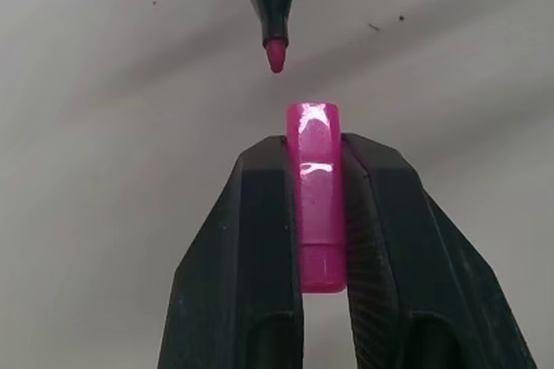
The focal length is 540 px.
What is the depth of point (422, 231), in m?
0.067
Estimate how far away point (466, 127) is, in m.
0.159
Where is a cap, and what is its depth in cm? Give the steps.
Pixel: (314, 191)
Edges: (310, 103), (329, 293)
Size in pixels = sqrt((329 - 310)^2 + (293 - 103)^2) = 191 px
Real size: about 3.3 cm
Depth = focal length * real size / size in pixels = 540 * 3.3 / 191 = 9.3 cm
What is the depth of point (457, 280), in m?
0.063
